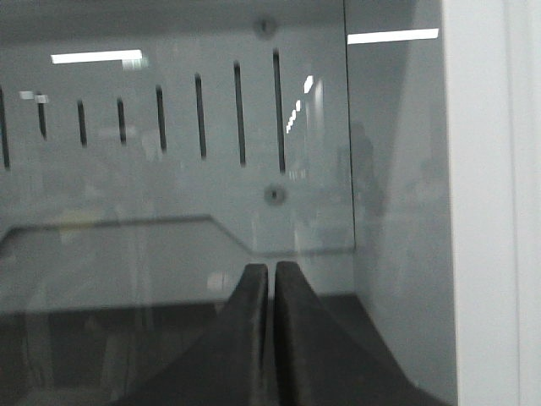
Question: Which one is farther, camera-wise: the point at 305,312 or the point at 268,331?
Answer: point at 268,331

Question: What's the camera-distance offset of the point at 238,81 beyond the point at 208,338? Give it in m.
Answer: 0.862

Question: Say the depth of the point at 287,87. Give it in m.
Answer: 0.937

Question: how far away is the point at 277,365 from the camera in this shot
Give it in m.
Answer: 0.094

